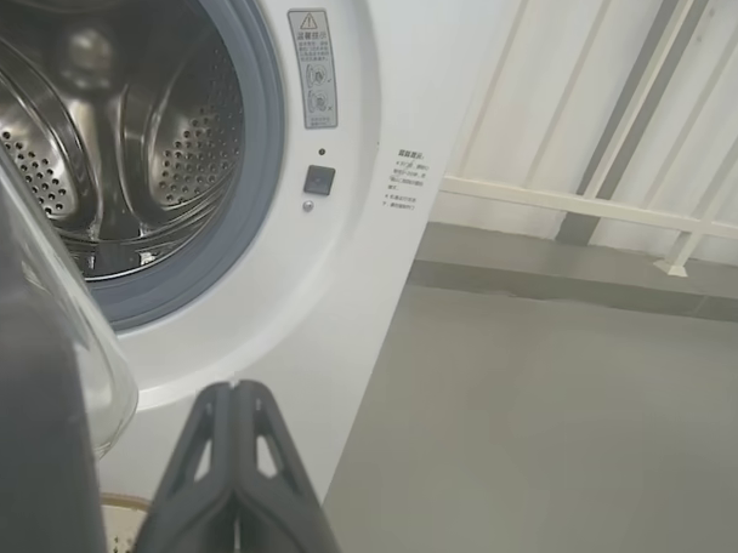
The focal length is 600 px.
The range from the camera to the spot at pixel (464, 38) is 1.4 ft.
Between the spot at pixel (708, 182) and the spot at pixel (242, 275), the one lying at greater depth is the spot at pixel (708, 182).
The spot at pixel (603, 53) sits 4.6 ft from the camera.
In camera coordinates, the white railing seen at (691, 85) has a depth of 4.9 ft.
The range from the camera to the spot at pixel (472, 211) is 5.3 ft.
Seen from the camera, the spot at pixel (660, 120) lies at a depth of 5.0 ft.
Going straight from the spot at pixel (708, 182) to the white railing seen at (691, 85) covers 0.8 ft.
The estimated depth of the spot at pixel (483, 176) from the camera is 4.8 ft.
